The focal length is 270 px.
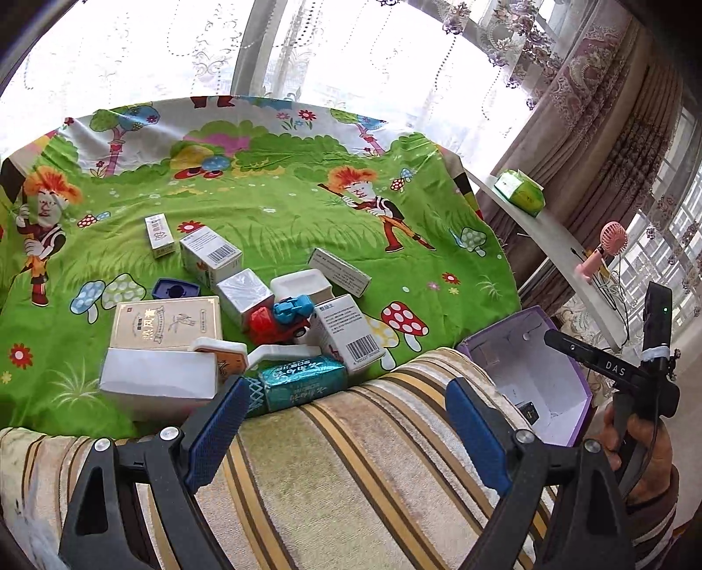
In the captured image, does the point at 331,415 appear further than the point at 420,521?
Yes

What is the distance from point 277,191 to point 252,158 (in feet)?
0.392

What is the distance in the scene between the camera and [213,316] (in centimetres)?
19.6

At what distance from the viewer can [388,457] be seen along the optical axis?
0.143 metres

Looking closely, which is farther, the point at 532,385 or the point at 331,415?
the point at 532,385

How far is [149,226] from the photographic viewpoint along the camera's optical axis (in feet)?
0.908

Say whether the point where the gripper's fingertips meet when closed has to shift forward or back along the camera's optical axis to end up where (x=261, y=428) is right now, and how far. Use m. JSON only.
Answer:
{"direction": "forward", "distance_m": 0.034}

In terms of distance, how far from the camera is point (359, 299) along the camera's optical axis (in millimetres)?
327

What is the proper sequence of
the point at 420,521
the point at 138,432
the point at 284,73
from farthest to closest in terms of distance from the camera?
1. the point at 284,73
2. the point at 138,432
3. the point at 420,521

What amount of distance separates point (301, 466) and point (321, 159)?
1.851ft

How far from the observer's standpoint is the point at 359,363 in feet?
0.735

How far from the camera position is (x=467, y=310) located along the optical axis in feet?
1.231

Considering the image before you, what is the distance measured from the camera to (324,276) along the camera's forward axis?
30.5 centimetres

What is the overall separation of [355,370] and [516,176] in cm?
70.3

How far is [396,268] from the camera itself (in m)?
0.392

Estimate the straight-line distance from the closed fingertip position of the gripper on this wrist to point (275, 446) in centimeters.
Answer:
7.0

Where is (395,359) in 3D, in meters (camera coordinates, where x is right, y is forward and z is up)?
(0.054, 0.287, -0.061)

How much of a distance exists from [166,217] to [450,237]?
0.475 m

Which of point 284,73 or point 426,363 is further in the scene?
point 284,73

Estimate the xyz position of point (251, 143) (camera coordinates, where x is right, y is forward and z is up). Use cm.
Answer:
(-19.9, 47.0, 33.5)

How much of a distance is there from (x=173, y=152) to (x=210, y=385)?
0.484 metres

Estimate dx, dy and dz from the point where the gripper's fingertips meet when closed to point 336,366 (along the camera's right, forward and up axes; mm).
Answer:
(-8, 91, -18)

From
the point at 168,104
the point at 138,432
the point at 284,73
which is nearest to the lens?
the point at 138,432

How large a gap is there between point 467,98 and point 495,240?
551 mm

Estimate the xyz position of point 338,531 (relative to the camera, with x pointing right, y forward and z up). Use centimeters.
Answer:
(-0.4, 10.0, -11.5)

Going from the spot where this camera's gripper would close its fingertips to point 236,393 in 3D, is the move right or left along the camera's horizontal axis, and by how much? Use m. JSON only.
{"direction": "left", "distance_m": 0.041}

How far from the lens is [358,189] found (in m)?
0.518
